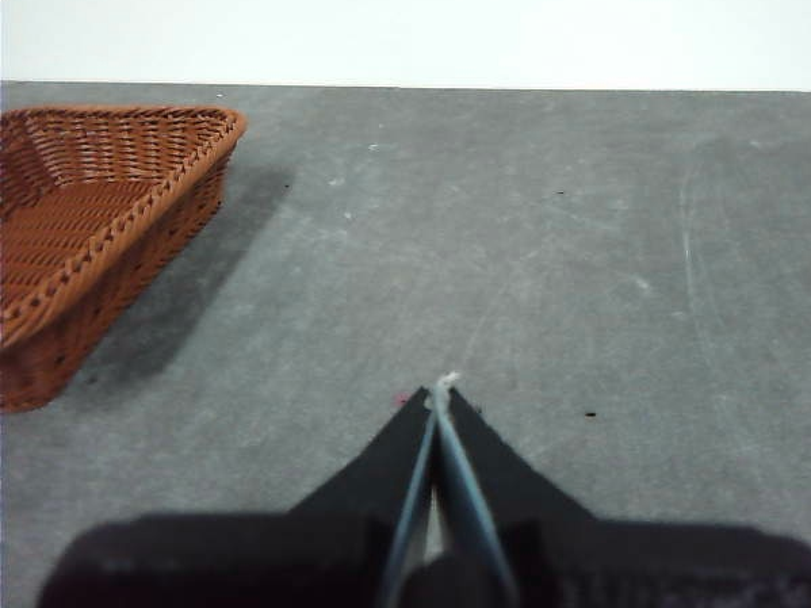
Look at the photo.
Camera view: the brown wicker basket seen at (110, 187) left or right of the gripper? I'd say left.
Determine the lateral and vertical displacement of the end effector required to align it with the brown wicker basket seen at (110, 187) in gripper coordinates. You'd move 25.4 centimetres left and 3.1 centimetres down.
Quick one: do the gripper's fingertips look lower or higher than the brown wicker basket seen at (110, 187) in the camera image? The gripper's fingertips are lower in the camera image.
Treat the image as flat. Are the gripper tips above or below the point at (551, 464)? In the image, the gripper tips are above the point at (551, 464).
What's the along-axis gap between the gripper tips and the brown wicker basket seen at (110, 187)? Roughly 34.9 centimetres.
